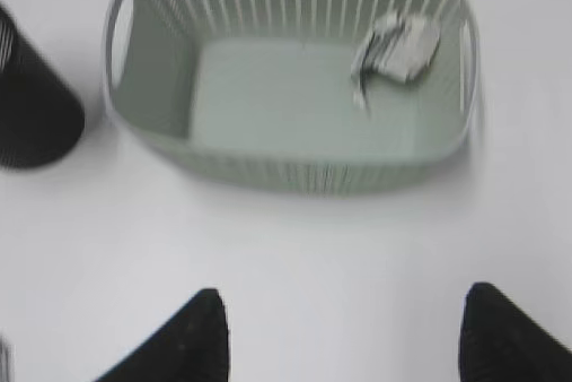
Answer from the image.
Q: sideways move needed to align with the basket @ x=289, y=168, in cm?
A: Left 2.9 cm.
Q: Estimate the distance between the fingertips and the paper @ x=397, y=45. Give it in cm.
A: 28.2 cm.
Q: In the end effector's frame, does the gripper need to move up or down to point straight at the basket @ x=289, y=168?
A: Down.
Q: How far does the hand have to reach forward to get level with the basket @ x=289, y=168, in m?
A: 0.194 m.
